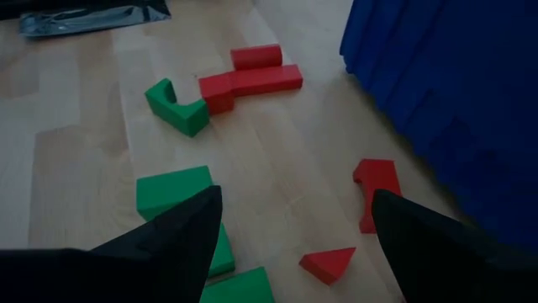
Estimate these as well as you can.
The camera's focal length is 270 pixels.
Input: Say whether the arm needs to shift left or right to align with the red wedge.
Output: right
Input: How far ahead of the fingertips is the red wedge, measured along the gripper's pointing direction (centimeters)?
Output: 6.4
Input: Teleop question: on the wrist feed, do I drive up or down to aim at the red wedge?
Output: down
